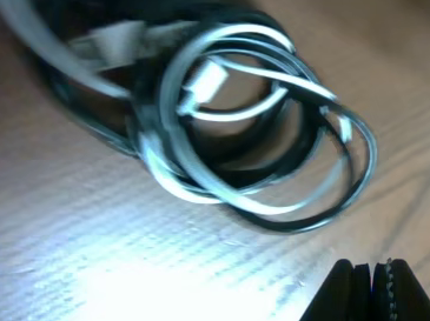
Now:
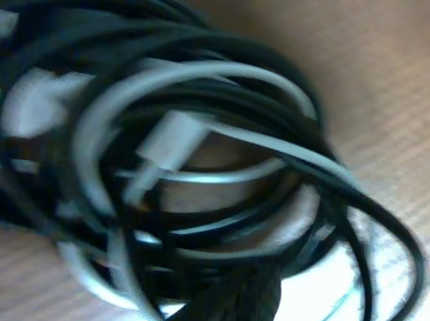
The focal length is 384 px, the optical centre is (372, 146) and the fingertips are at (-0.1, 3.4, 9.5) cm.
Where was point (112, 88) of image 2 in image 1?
[197, 36]
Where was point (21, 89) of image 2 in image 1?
[118, 32]
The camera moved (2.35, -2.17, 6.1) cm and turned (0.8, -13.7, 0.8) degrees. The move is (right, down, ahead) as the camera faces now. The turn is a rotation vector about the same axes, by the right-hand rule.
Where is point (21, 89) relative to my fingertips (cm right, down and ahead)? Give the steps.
In image 1: (118, 32)
Lens distortion: small
With the camera's turn undone = (118, 32) rotated by (-0.8, 13.7, -0.8) degrees = (233, 53)
Parallax in x = 233 - 21 = 212 px
Pixels from centre = 233 - 372 = -139 px
Depth = (focal length × move right - pixels from centre × move ahead) / parallax = (384 × 2.35 - (-139) × 6.1) / 212 = (902.4 - (-847.9)) / 212 = 1750.3 / 212 = 8.3 cm
Right of the camera = (x - centre x) × depth / focal length = (21 - 372) × 8.3 / 384 = -7.6 cm
Down from the camera = (y - centre y) × depth / focal length = (89 - 146) × 8.3 / 384 = -1.2 cm
Offset = (right, down, depth) - fingertips = (-7.6, -1.2, 8.3) - (-0.1, 3.4, 9.5) = (-7.5, -4.6, -1.2) cm
If I closed now, would that point be between the fingertips? no
